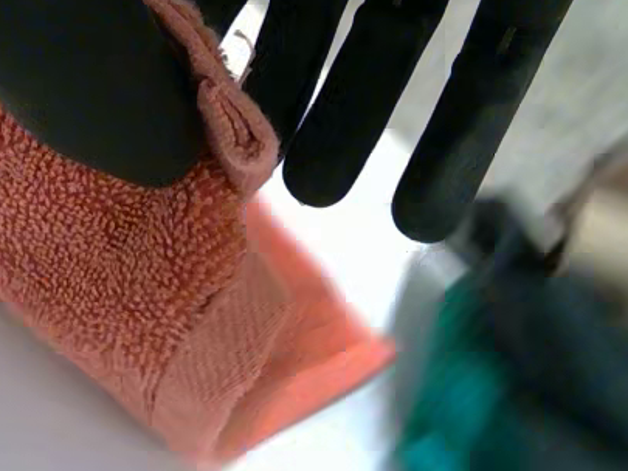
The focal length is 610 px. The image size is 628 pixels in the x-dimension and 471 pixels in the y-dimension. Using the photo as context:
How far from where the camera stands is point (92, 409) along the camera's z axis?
0.638 feet

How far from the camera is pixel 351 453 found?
0.913 feet

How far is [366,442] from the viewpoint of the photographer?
29.0 cm

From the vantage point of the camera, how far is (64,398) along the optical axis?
18.9cm

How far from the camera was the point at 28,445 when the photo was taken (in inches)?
6.69

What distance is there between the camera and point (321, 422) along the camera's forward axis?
0.909 ft

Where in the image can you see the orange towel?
[109, 228]
